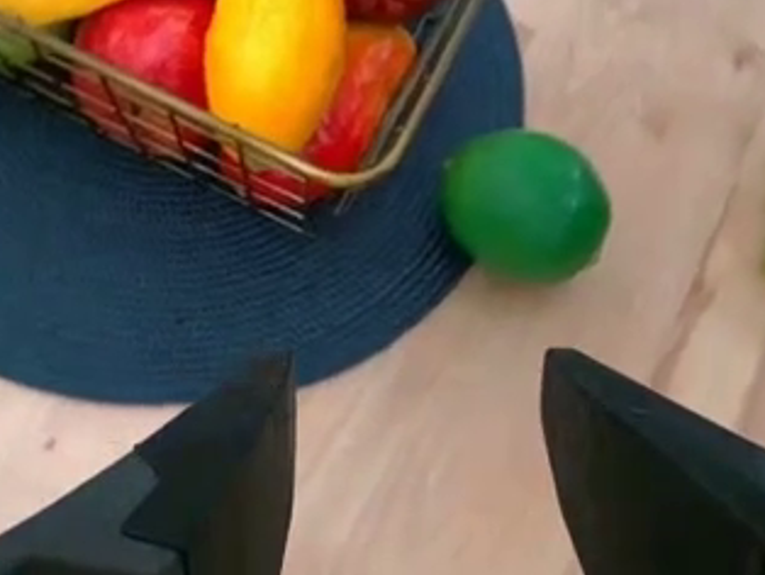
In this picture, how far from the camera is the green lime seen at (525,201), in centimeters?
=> 34.9
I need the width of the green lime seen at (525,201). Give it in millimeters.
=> 76
